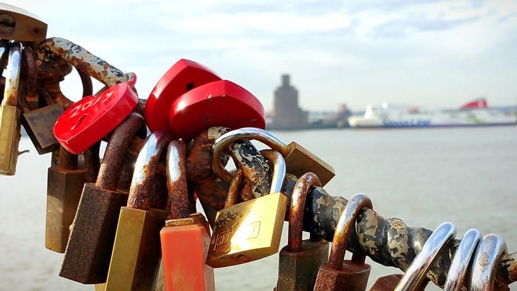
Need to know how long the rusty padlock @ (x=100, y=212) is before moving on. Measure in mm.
68 mm.
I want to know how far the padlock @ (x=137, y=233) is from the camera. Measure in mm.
361 mm.
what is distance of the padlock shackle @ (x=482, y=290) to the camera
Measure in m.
0.31 m.
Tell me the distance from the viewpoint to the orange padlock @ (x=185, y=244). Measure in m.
0.35 m.
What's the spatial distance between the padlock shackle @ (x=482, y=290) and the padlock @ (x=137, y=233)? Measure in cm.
13 cm.
